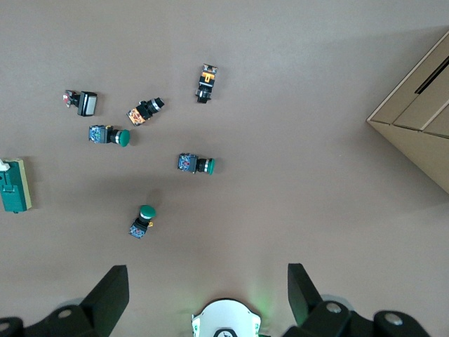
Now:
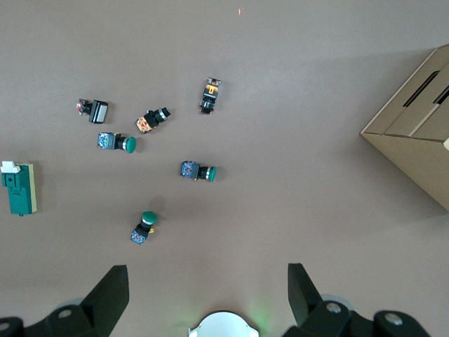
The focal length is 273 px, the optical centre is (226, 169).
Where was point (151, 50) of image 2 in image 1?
[139, 33]
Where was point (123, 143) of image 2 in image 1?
[116, 137]
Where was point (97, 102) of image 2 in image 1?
[85, 94]
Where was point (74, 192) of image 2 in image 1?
[69, 187]
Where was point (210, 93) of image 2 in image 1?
[207, 82]
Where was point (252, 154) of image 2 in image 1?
[252, 145]
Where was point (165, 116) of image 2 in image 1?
[159, 107]
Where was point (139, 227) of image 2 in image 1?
[137, 221]
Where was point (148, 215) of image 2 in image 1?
[146, 209]
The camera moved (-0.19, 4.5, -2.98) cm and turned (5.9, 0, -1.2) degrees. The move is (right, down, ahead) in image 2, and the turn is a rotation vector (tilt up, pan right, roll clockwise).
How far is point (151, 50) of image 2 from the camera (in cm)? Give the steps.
In image 1: (139, 33)
Lens distortion: small
With the camera's turn undone = (139, 33) rotated by (-5.9, 0, 1.2) degrees = (145, 65)
Parallax in y = 65 - 50 = 15 px
Pixels from centre = 65 - 169 = -104 px
Depth = (focal length * move down - pixels from centre * move ahead) / parallax = (273 * 4.5 - (-104) * (-2.98)) / 15 = (1228.5 - 309.92) / 15 = 918.58 / 15 = 61.2 cm
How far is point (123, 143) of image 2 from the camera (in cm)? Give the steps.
In image 1: (116, 137)
Lens distortion: small
With the camera's turn undone = (116, 137) rotated by (-5.9, 0, 1.2) degrees = (117, 163)
Parallax in y = 163 - 143 = 20 px
Pixels from centre = 163 - 169 = -6 px
Depth = (focal length * move down - pixels from centre * move ahead) / parallax = (273 * 4.5 - (-6) * (-2.98)) / 20 = (1228.5 - 17.88) / 20 = 1210.62 / 20 = 60.5 cm
